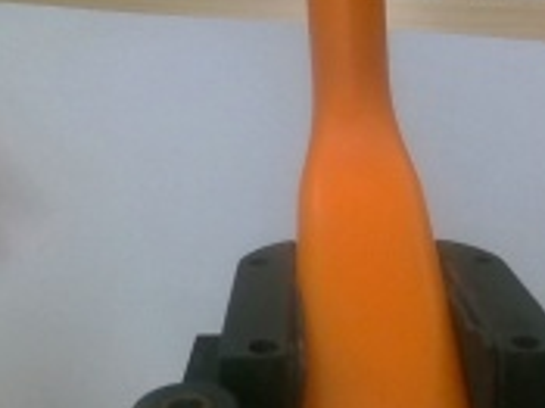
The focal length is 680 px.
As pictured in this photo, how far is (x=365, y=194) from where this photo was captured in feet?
0.382

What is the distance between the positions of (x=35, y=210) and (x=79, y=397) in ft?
0.376

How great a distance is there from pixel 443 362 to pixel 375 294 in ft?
0.045

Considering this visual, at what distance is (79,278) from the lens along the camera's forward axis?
10.21 inches

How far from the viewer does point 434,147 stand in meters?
0.285

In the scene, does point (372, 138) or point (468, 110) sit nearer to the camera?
point (372, 138)

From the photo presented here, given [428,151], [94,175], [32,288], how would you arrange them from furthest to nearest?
[94,175] → [428,151] → [32,288]

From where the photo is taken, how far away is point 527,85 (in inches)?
12.22

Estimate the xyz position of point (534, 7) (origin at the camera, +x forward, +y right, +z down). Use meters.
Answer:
(0.414, 0.160, -0.119)

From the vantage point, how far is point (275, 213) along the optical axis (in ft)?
0.885

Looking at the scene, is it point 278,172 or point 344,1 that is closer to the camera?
point 344,1

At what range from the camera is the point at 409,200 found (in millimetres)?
115

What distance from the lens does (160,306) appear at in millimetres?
239

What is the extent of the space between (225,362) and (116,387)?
0.490ft

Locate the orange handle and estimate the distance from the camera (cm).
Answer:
[362, 197], 11.5 cm

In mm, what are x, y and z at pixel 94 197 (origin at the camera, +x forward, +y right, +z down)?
(301, -77, -2)

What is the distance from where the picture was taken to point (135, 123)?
0.348m

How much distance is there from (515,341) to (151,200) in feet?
0.757
